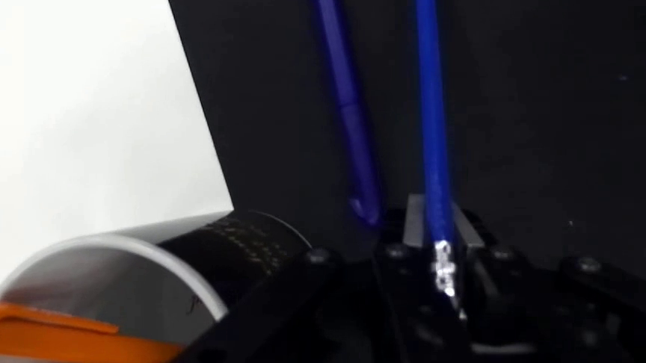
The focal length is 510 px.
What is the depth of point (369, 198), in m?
0.218
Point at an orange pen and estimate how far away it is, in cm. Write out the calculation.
Pixel: (59, 338)
Opposite edges: (32, 359), (38, 309)
Span in pixels = √((38 − 32)² + (359 − 309)²) = 50 px
Actual span ≈ 1.4 cm
Depth = focal length × actual span / span in pixels = 510 × 1.4 / 50 = 14.3 cm
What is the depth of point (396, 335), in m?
0.090
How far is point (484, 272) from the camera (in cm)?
11.8
